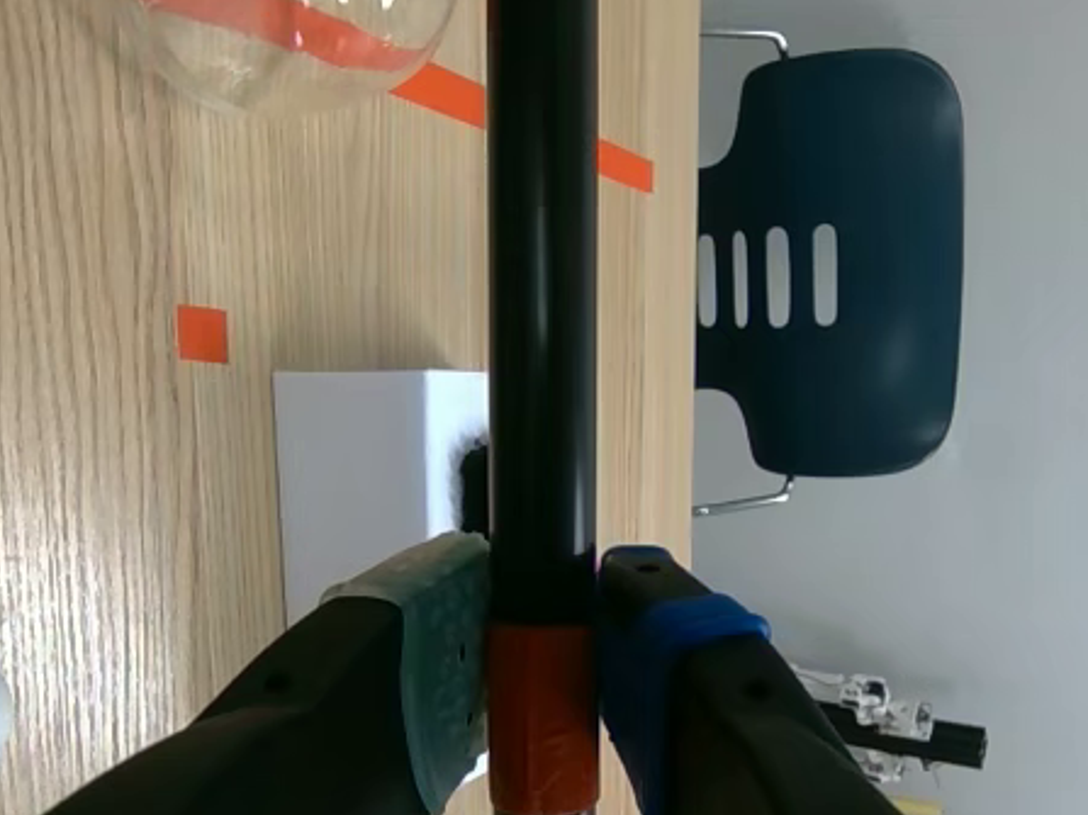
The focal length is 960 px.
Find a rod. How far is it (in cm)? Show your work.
Location: (544, 339)
Edges: (490, 557), (594, 556)
Size in pixels = √((594 - 490)² + (557 - 556)²) = 104 px
Physical size ≈ 1.3 cm
Distance from the camera = focal length · physical size / size in pixels = 960 · 1.3 / 104 = 12.0 cm
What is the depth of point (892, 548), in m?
1.733
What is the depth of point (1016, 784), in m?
2.133
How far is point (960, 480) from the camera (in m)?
1.553
